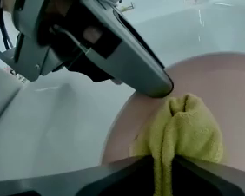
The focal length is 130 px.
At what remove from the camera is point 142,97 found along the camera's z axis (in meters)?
0.124

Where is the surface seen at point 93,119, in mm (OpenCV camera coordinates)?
(-72, 52, 334)

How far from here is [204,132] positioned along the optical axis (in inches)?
3.80

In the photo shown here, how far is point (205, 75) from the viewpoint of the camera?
0.385ft

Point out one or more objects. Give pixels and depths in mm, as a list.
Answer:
- yellow cloth (184, 131): 100 mm

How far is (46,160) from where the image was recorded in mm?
332

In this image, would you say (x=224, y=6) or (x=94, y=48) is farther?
(x=224, y=6)

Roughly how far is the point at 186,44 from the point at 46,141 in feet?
1.640

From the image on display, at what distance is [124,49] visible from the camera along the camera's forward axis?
0.093m

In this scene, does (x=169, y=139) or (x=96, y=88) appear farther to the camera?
(x=96, y=88)

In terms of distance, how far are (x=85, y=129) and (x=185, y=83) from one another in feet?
0.891

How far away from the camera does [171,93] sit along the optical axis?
12.2cm

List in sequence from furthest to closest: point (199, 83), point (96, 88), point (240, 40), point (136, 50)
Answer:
point (96, 88)
point (240, 40)
point (199, 83)
point (136, 50)

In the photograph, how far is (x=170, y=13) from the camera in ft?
1.060

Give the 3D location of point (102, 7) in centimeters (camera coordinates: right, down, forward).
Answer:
(-1.9, -6.8, 9.1)

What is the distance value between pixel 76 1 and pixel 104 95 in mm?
296

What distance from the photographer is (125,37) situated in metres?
0.090

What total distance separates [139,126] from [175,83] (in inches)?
2.19
